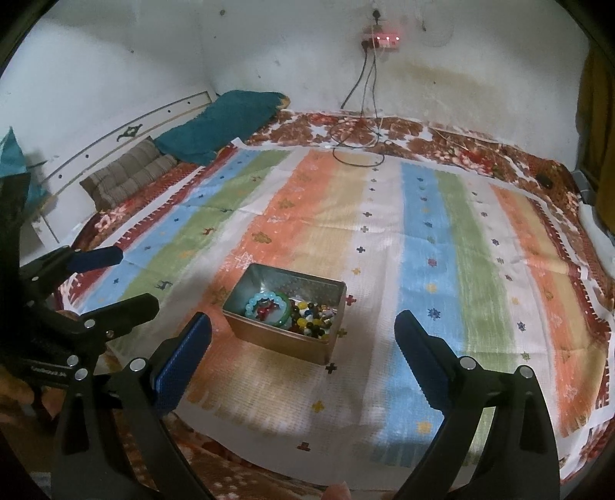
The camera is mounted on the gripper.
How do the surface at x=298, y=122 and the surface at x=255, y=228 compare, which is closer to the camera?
The surface at x=255, y=228
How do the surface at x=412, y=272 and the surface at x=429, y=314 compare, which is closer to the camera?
The surface at x=429, y=314
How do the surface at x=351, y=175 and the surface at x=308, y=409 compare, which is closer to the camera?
The surface at x=308, y=409
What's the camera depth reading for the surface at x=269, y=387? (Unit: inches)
10.2 inches
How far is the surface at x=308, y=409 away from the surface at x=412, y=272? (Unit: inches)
11.0 inches
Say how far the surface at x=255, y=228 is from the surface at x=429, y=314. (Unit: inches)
14.6 inches
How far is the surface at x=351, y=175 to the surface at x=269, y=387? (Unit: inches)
22.6 inches
